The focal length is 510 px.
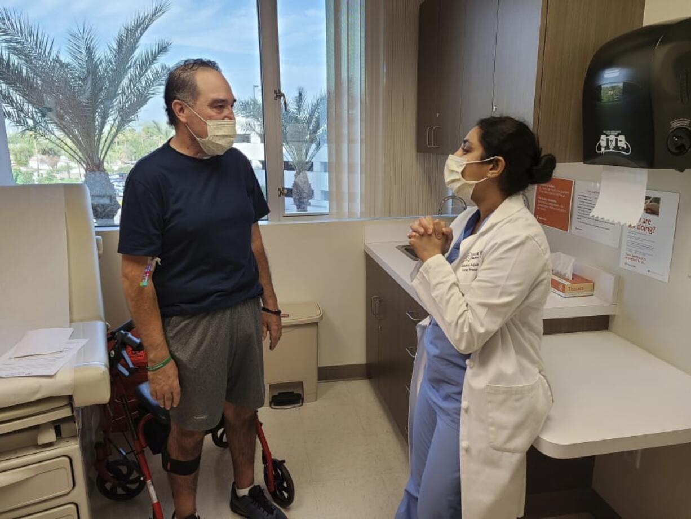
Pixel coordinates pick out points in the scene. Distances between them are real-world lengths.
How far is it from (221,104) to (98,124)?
4.87 feet

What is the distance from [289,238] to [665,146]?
1922mm

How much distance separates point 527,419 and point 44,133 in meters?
2.67

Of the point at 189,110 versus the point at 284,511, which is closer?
the point at 189,110

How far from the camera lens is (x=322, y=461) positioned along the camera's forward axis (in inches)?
91.0

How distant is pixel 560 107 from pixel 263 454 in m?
1.67

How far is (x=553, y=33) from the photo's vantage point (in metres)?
1.61

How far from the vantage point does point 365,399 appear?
285cm

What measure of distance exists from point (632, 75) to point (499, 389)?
35.3 inches

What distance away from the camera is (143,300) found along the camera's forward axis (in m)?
1.50

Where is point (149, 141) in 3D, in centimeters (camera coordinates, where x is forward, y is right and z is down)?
(277, -107, -64)

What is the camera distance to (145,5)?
262 cm

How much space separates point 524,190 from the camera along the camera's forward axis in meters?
1.29

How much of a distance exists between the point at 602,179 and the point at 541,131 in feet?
0.80

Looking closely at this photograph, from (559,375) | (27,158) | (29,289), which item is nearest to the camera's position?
(559,375)

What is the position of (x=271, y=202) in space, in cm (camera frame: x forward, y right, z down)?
(295, -43, -33)

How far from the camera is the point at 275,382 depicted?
8.98 feet

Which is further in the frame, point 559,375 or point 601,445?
point 559,375

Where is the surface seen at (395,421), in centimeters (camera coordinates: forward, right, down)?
(249, 25, 79)

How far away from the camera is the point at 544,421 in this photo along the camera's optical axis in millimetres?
1244

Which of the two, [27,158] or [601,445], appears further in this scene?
[27,158]

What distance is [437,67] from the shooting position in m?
2.58

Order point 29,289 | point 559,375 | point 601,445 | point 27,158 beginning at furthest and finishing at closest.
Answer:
1. point 27,158
2. point 29,289
3. point 559,375
4. point 601,445
